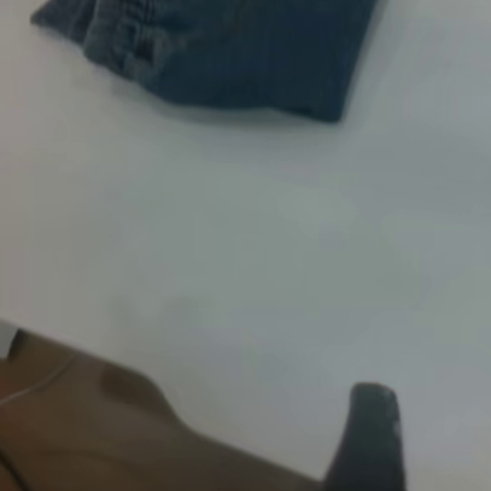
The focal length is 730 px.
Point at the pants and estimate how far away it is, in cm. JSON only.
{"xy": [247, 27], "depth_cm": 56.9}
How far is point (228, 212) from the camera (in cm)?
56.3
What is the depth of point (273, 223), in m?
0.554
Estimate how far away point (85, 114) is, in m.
0.612
